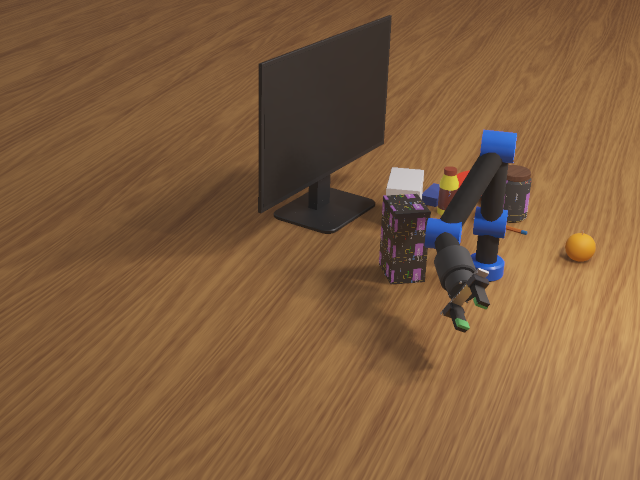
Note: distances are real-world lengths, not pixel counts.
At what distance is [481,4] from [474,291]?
291.7 cm

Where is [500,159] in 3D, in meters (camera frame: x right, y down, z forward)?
(0.348, -0.155, 1.928)

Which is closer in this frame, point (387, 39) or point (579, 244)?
point (579, 244)

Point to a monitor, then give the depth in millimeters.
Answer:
(321, 124), 2251 millimeters

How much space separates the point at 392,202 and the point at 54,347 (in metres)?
0.72

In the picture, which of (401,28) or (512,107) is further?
(401,28)

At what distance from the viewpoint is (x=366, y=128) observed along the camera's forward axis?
7.997 ft

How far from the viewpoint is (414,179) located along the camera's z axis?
2.32 meters

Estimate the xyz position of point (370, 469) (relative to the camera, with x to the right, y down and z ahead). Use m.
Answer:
(0.077, 0.350, 1.526)

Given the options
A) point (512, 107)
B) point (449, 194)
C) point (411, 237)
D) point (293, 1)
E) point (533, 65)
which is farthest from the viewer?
point (293, 1)

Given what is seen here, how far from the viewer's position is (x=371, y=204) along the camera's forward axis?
2397 millimetres

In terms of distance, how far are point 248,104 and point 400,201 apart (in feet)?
3.78

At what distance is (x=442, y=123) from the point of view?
2.97 m

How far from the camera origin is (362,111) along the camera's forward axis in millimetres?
2398

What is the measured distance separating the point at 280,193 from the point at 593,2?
2.85 m

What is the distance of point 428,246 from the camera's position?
192.6 centimetres

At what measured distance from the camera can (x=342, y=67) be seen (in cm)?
226.3

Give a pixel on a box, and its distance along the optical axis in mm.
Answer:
(403, 238), 2016 mm

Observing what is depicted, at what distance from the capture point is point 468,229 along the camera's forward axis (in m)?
2.31
